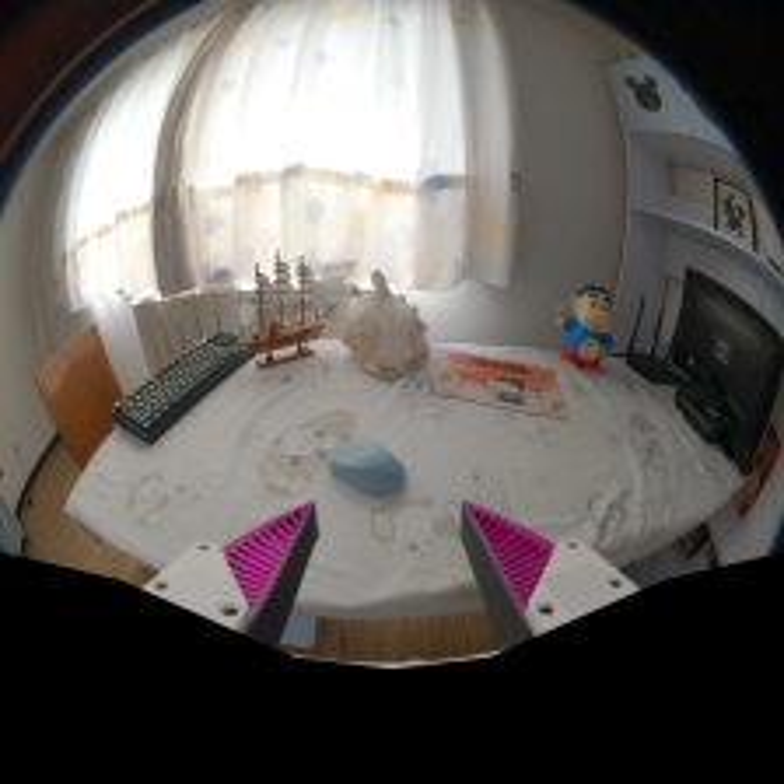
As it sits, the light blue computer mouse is 1.3in tall.
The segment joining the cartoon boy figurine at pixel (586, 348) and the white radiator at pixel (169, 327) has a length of 50.1in.
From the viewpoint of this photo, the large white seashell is 22.4in away.
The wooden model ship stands 7.0in high.
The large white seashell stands 5.2in high.
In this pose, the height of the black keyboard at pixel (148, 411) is 1.9in.
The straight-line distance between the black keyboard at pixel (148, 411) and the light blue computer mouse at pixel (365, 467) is 14.7in.
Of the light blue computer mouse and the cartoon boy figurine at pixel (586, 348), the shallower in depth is the light blue computer mouse.
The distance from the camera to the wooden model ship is 22.8in.
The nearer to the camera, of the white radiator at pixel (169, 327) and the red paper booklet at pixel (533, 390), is the red paper booklet.
